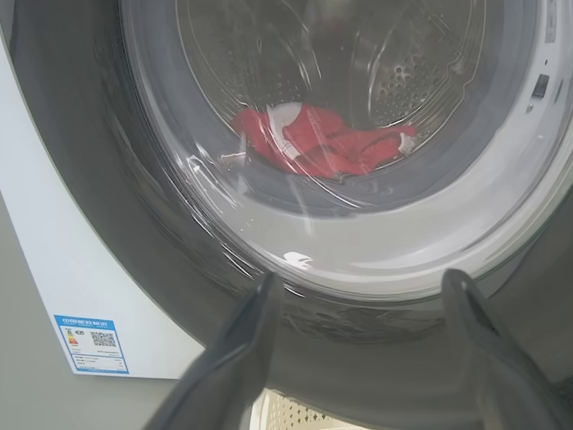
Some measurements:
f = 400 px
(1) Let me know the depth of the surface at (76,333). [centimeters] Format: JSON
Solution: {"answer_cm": 54.4}
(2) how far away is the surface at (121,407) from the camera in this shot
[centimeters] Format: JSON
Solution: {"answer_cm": 57.4}
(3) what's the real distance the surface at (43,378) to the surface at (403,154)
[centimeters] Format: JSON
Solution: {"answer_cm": 57.7}
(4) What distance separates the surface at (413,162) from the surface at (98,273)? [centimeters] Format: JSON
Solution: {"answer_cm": 36.1}
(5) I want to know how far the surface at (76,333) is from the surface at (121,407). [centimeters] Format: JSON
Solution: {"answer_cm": 12.1}
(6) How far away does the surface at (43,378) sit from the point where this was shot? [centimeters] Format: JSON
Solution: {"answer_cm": 60.8}
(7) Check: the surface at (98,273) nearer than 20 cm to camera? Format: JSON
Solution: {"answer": false}
